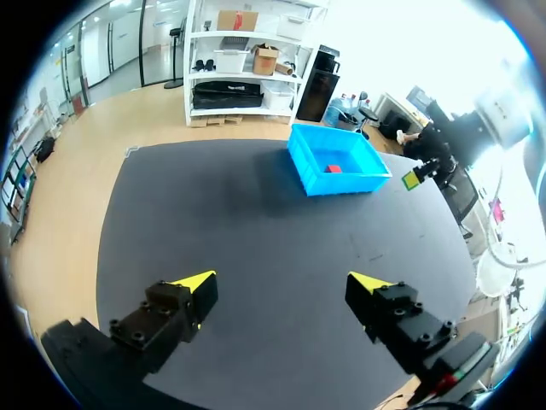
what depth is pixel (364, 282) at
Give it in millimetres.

90 mm

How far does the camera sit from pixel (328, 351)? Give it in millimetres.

212 mm

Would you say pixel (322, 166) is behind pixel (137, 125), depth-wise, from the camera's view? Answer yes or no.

no

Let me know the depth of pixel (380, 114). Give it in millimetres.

2241 mm

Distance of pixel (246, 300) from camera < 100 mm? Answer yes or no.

no

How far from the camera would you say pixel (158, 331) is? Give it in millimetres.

42 mm

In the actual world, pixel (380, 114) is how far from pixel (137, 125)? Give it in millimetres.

3339 mm

